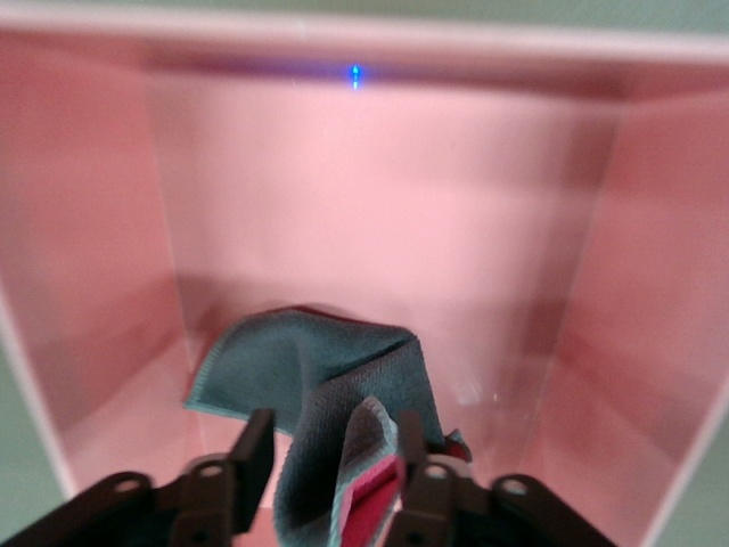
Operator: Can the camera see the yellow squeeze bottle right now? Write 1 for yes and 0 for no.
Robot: 0
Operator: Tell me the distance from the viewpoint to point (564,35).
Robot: 18.5 centimeters
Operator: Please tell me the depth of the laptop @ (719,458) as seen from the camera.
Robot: No laptop in view, so I can't say.
